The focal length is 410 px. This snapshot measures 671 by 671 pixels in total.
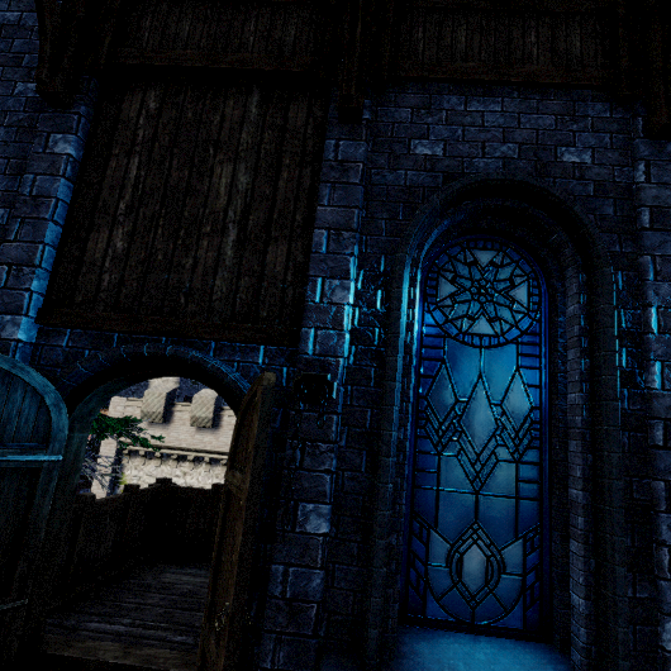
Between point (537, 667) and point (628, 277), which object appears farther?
point (628, 277)

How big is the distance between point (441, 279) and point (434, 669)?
331cm

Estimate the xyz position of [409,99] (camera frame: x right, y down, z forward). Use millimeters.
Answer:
(770, -2431, 4199)

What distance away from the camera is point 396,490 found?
10.7 feet

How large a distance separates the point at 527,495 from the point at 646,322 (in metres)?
1.85

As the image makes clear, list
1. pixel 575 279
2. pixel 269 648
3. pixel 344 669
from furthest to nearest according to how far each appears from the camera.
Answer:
pixel 575 279, pixel 269 648, pixel 344 669

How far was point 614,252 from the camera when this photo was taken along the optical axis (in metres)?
3.63

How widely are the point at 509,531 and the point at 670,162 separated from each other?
12.3 feet

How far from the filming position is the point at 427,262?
13.7 feet

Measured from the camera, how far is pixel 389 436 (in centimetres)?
316

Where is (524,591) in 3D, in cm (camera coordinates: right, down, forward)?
(165, 223, 340)

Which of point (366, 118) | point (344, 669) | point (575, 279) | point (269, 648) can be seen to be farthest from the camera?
point (366, 118)

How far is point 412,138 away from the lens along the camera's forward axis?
13.4 feet

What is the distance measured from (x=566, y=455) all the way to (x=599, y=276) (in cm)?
160

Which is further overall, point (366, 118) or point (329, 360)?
point (366, 118)

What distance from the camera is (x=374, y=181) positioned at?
401 centimetres

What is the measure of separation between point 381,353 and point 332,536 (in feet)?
5.16

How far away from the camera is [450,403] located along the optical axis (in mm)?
3834

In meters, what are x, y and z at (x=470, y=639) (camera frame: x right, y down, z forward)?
(1.13, 2.55, 3.29)

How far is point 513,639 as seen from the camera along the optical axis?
332 centimetres

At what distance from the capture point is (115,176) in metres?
4.35

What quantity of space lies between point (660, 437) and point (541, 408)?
92cm
